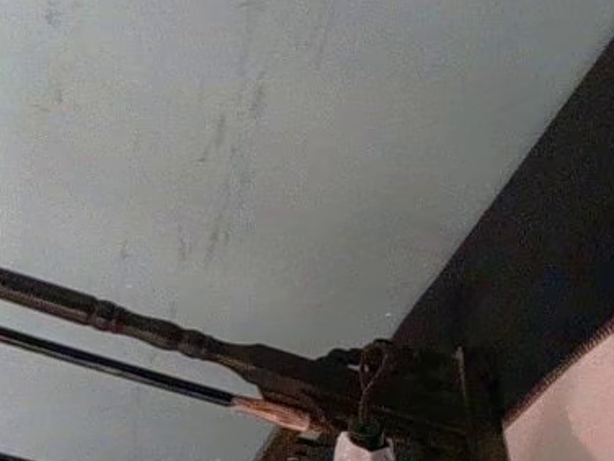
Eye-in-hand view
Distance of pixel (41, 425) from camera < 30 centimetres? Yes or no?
no

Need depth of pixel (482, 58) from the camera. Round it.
36 centimetres

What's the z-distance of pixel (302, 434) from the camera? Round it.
34 centimetres

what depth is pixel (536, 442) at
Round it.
29 centimetres

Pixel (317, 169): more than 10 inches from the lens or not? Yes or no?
yes

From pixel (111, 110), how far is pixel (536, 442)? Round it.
31 centimetres

